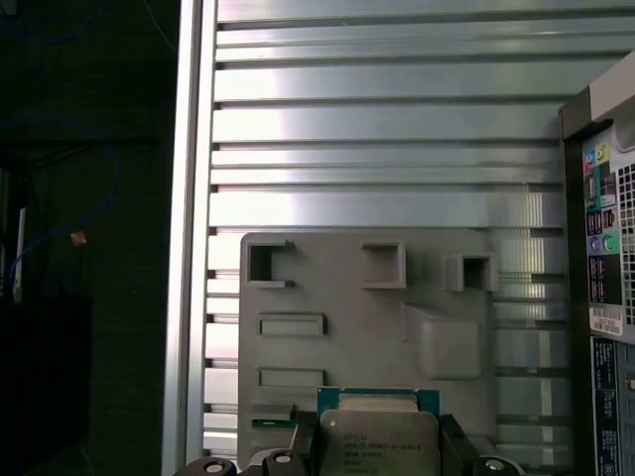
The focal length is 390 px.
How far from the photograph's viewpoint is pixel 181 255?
1.172 ft

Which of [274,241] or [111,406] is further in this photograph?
[111,406]

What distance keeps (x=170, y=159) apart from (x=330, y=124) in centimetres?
96.6

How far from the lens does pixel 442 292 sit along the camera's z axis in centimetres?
33.3

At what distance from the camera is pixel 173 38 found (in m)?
1.24

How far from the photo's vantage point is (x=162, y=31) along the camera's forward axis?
1248 millimetres

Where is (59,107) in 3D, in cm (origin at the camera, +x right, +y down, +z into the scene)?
(-82.5, -43.2, 124.1)

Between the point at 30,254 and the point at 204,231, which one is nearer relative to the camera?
the point at 204,231

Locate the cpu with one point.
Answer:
[379, 442]

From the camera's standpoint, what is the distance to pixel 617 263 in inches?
11.06

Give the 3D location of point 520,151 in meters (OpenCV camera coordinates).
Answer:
(0.179, -0.080, 0.342)

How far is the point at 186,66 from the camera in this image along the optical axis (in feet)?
1.21

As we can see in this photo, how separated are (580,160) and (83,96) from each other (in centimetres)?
138.8

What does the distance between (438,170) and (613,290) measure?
0.16 m

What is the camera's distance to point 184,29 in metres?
0.37

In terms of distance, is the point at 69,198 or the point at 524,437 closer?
the point at 524,437

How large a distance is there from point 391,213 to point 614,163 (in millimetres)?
168

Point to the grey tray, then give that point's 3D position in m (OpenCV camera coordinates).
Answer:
(398, 298), at (0.069, 0.048, 0.335)

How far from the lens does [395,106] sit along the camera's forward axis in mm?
354
